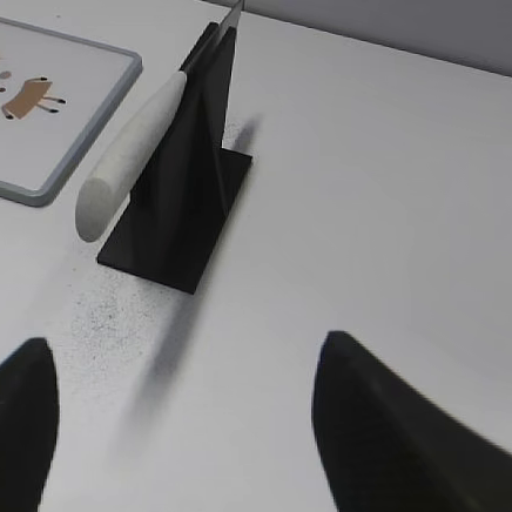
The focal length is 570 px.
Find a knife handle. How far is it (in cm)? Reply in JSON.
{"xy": [116, 173], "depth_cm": 27.4}
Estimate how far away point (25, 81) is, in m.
0.55
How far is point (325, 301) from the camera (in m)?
0.42
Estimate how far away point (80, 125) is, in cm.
51.2
